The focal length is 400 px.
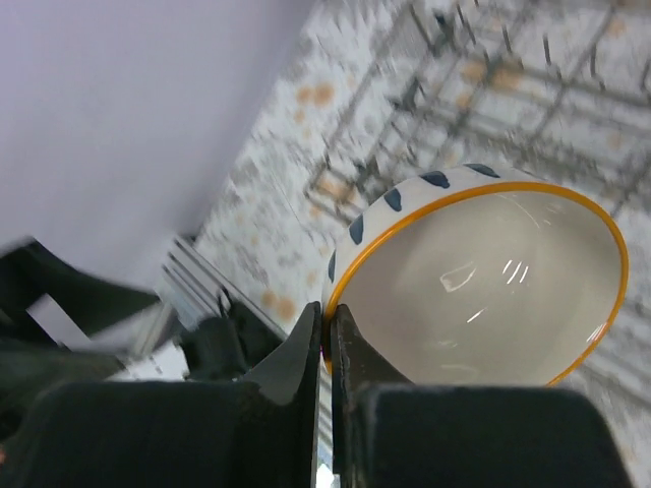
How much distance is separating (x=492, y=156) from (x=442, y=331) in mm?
382

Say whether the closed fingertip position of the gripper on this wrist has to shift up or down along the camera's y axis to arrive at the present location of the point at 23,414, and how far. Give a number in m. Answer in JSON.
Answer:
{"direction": "down", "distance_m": 0.085}

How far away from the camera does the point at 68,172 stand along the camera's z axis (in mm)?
603

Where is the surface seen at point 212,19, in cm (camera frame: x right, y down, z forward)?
(-18.8, -36.9, 63.4)

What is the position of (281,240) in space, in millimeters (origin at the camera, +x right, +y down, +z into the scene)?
(-80, -14, 665)

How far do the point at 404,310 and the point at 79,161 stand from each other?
61.6cm

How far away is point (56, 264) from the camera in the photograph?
0.333 meters

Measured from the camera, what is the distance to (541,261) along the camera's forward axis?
0.571ft

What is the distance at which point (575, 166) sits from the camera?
450mm

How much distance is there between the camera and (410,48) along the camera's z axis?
585 millimetres

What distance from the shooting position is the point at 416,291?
18.4cm

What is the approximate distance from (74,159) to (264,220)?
0.996 ft

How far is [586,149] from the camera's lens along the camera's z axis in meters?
0.446

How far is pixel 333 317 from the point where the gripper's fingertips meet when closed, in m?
0.036

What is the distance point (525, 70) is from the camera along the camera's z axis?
1.617ft

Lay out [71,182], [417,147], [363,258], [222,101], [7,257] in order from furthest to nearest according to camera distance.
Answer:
1. [222,101]
2. [71,182]
3. [417,147]
4. [7,257]
5. [363,258]

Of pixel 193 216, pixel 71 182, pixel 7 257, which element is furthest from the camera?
pixel 193 216

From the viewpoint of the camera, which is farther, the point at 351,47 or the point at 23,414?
the point at 351,47

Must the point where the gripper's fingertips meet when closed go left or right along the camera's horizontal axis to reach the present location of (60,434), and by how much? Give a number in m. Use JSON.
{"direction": "left", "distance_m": 0.020}

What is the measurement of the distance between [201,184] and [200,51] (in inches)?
9.57

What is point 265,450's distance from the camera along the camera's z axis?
0.038m

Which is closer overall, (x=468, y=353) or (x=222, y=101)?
(x=468, y=353)

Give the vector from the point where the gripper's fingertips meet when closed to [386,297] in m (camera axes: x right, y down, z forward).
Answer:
(0.026, 0.003, 0.029)

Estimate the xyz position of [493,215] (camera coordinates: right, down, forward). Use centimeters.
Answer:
(6.9, -1.4, 16.7)

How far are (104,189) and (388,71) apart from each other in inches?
19.53

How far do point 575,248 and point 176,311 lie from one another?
749 mm

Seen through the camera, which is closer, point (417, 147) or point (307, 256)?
point (417, 147)
